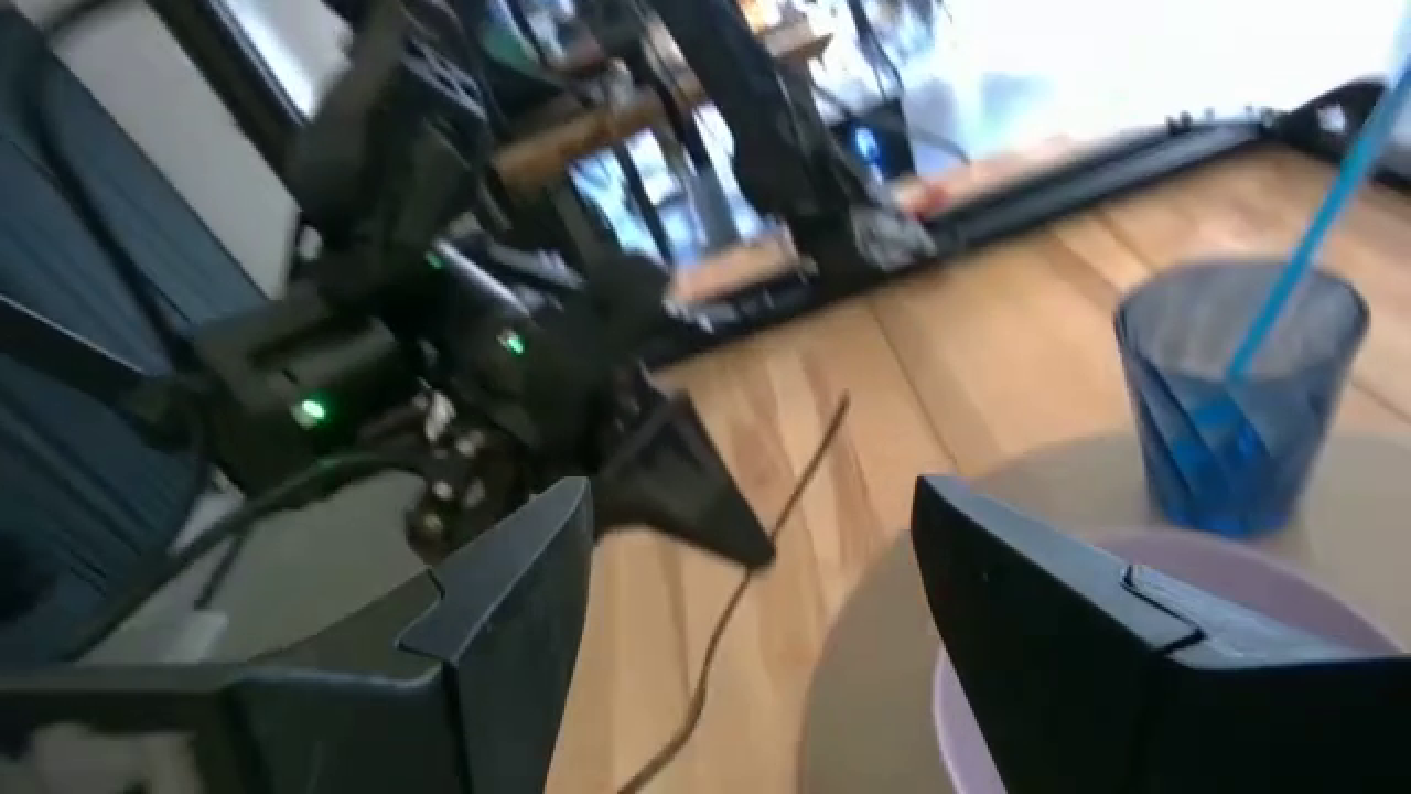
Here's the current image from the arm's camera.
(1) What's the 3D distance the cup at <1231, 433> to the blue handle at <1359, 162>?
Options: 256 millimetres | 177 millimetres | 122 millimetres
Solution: 122 millimetres
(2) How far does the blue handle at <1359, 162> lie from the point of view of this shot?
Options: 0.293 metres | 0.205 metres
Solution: 0.293 metres
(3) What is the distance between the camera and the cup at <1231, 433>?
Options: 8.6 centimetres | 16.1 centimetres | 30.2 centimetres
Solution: 30.2 centimetres
